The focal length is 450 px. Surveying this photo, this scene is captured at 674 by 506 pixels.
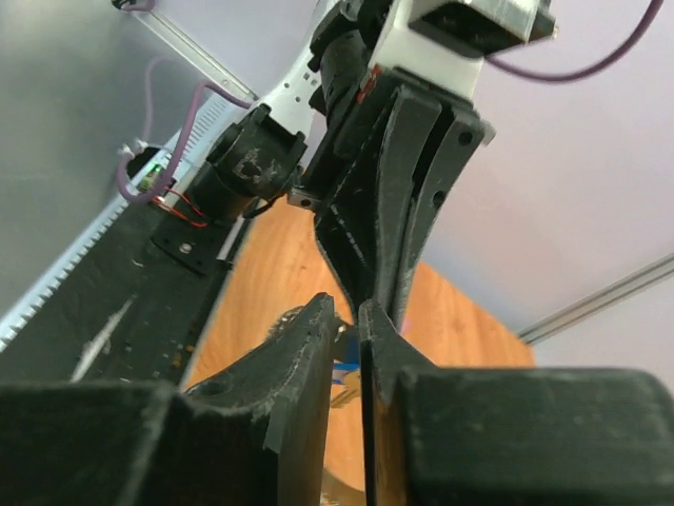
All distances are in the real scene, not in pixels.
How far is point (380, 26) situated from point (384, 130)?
110mm

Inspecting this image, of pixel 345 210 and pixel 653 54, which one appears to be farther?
pixel 653 54

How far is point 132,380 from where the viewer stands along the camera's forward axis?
39.0cm

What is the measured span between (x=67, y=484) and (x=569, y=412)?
0.113ft

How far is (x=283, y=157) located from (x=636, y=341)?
30.78 inches

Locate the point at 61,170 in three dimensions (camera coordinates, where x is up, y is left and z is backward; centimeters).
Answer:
(8.0, 26.7, -45.2)

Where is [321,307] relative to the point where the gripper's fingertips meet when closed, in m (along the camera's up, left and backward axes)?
(0.001, 0.007, 0.017)

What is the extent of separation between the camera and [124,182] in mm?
488

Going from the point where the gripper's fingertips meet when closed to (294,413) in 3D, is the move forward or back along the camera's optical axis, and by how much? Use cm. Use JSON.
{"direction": "back", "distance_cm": 6.7}

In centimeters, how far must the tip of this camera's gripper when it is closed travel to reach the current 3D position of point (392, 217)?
7.7

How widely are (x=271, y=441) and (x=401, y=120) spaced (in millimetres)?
166

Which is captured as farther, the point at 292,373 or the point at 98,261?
the point at 98,261

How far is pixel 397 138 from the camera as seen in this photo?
206mm

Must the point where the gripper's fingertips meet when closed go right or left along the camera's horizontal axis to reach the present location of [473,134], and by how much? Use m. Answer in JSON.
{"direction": "right", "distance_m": 0.063}

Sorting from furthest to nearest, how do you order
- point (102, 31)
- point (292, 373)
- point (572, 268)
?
point (572, 268)
point (102, 31)
point (292, 373)

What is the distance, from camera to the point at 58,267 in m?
0.40

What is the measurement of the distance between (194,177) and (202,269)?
0.12 metres

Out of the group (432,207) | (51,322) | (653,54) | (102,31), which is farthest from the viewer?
(653,54)

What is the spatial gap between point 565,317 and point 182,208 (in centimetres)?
84.9

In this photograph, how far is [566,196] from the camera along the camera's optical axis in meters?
0.81

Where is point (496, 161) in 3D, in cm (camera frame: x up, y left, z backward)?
(16.3, -28.6, -79.0)

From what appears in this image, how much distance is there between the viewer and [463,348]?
791mm

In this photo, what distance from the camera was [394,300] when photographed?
218 millimetres

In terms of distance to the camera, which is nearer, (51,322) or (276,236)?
(51,322)

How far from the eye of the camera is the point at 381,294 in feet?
0.70

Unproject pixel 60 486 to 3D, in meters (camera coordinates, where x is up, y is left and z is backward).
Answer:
(-0.016, 0.019, -0.032)

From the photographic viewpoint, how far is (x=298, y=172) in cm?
48.8
